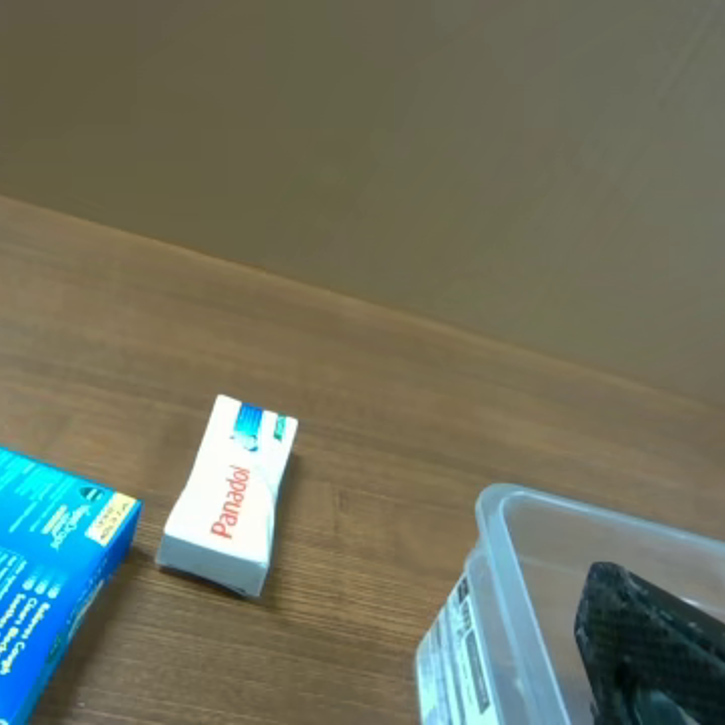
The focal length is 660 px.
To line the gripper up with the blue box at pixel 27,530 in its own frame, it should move 9.5 centimetres to the left and 10.2 centimetres down.
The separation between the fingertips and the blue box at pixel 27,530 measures 19.3 centimetres.
